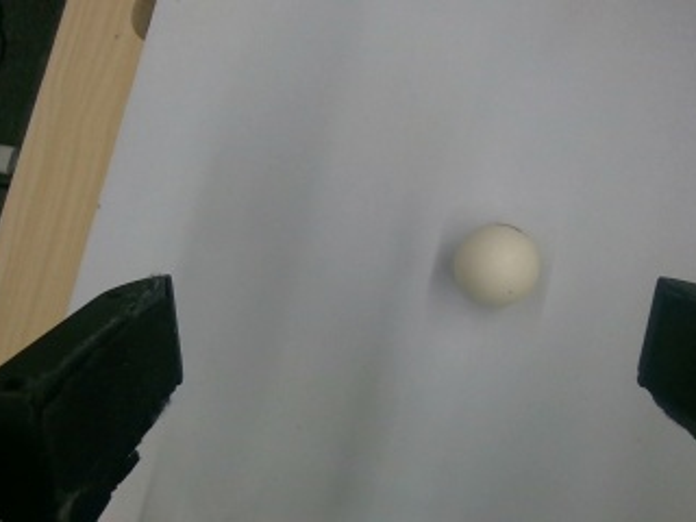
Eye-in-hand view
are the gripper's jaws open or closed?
they're open, with a wide gap between them.
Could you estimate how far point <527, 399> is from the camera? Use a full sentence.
Point <527, 399> has a depth from the camera of 0.230 m.
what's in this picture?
a small cream-colored ball sits on a white surface with a light wooden edge at the left, and two dark gripper jaws poke in from the sides.
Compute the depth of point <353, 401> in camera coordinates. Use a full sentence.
Point <353, 401> lies at roughly 0.250 m from the camera.
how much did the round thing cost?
there's no way to tell its price from this photo.
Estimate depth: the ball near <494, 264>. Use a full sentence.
The distance between the lens and the ball near <494, 264> is 0.205 m.
